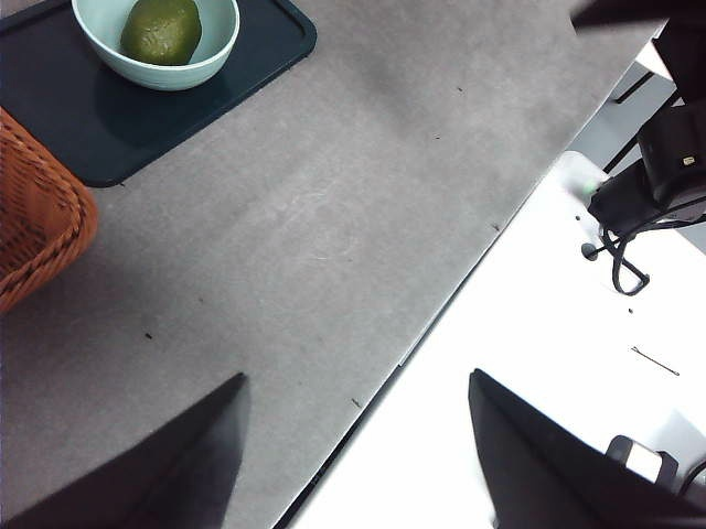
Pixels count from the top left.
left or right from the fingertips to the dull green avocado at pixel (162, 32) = left
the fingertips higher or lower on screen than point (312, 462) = higher
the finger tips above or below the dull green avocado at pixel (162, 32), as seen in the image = below
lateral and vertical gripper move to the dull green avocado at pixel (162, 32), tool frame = 15.9 cm to the left, then 10.5 cm up
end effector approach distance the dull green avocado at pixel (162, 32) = 33.5 cm
